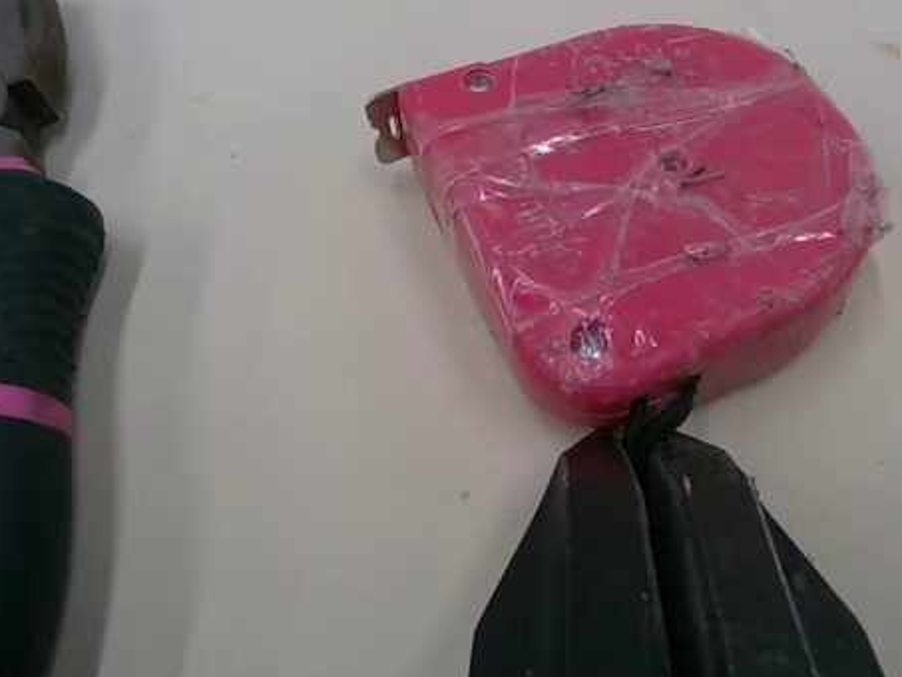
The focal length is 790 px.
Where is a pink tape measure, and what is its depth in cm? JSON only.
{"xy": [656, 204], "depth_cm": 9.8}
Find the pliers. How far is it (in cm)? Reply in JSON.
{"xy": [14, 239], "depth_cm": 10.1}
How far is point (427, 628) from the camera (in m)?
0.09
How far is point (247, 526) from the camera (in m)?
0.10
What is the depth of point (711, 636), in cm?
6.2
